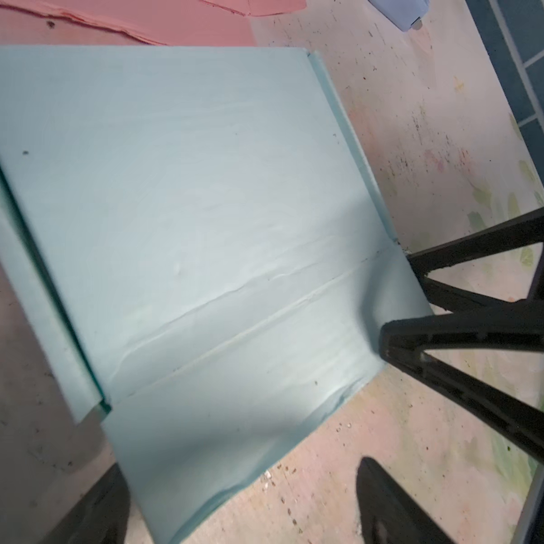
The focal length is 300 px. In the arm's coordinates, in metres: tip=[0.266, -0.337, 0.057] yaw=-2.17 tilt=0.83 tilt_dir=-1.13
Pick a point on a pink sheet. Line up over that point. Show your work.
Pink sheet: pixel (158, 21)
Spot straight below the gripper: (237, 472)
Offset right in the picture ~ -0.026 m
Offset up in the picture ~ 0.197 m
Picture right, in the arm's axes = (cos(yaw), sin(yaw)) = (cos(-2.17), sin(-2.17)) = (-0.564, -0.826)
Picture up, in the arm's axes = (-sin(yaw), cos(yaw)) = (0.826, -0.564)
Move = offset right * picture right + offset up * picture up = -0.026 * (-0.564, -0.826) + 0.197 * (0.826, -0.564) = (0.177, -0.090) m
Target = tip + move = (0.266, -0.337) + (0.177, -0.090) = (0.443, -0.427) m
Length of the move = sqrt(0.177**2 + (-0.090)**2) = 0.199 m
Lined up before moving (within 0.02 m)? 0.199 >= 0.02, so no
